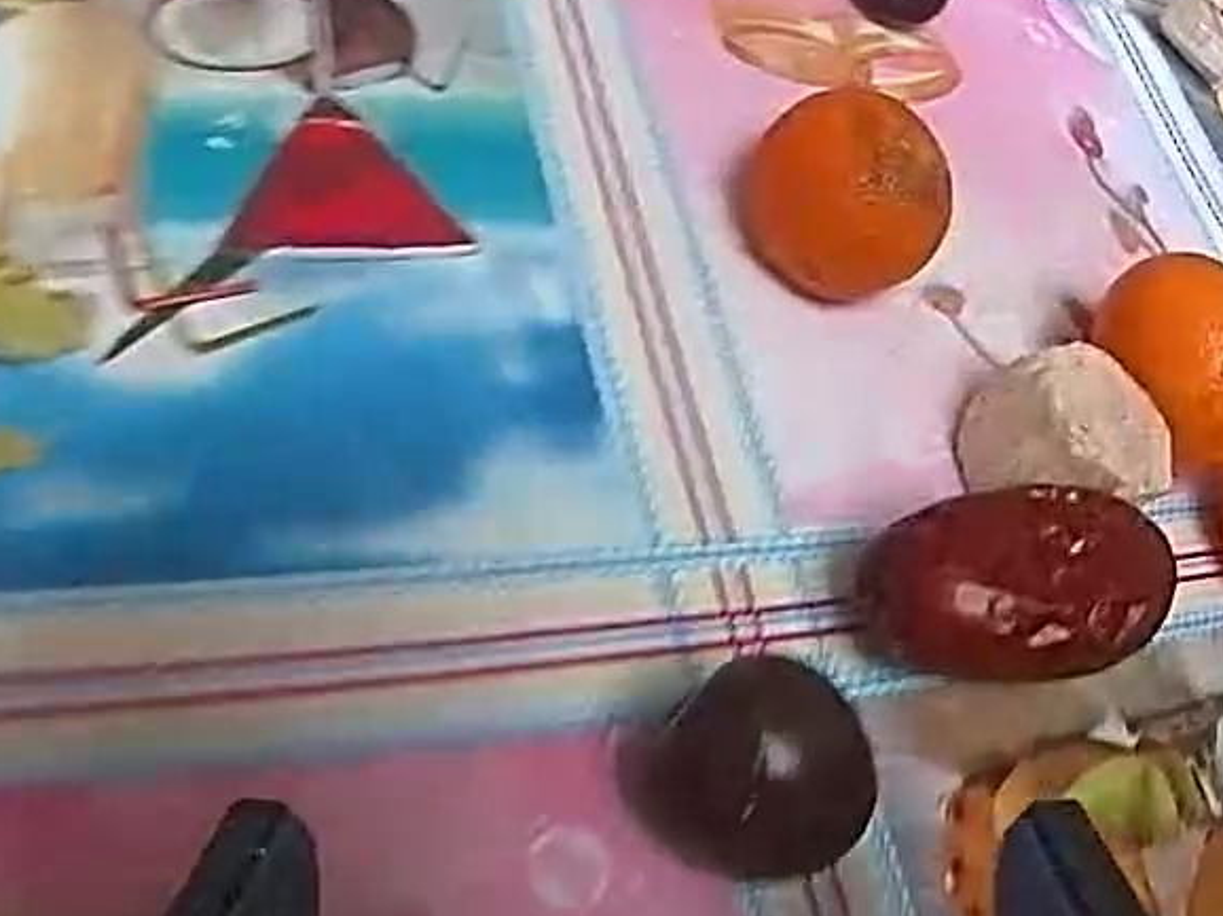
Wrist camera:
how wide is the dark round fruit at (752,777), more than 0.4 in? yes
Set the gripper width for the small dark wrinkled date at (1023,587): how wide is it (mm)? 25 mm
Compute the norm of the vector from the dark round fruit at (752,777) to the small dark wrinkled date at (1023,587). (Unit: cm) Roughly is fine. 4 cm
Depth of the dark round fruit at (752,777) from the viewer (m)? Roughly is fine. 0.13 m
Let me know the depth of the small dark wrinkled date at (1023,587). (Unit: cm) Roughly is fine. 15 cm
